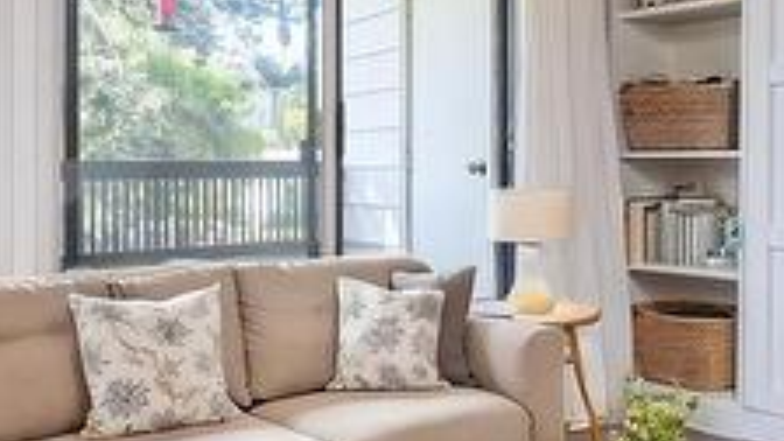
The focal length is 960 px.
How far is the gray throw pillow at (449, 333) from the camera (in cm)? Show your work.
Edges: (451, 270), (451, 384)
True span ≈ 36.9 cm
Span in the image = 384 - 270 = 114 px
Depth = focal length * true span / span in the image = 960 * 36.9 / 114 = 310.7 cm
